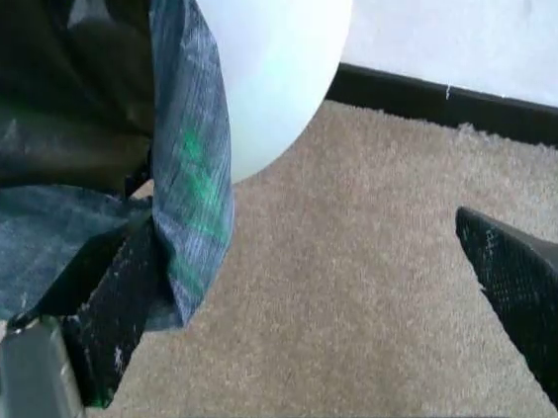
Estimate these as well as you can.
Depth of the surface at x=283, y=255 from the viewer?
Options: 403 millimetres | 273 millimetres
403 millimetres
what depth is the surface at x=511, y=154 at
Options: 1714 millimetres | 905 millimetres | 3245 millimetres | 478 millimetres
478 millimetres
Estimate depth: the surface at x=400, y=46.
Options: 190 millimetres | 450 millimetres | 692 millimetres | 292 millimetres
450 millimetres
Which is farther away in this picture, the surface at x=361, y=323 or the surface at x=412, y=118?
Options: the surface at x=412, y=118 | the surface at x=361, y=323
the surface at x=412, y=118
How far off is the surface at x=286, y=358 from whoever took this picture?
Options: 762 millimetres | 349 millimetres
349 millimetres
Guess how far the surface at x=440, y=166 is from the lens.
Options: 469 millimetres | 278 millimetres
469 millimetres
